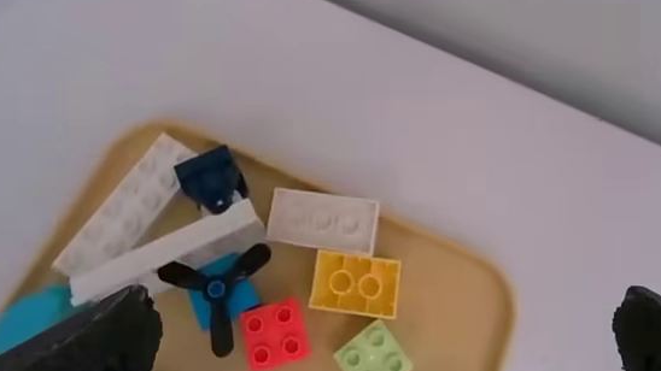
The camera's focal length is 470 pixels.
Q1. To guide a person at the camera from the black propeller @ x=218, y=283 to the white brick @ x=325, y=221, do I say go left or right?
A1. Right

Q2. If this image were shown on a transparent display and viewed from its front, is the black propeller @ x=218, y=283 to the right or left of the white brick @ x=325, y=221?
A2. Left

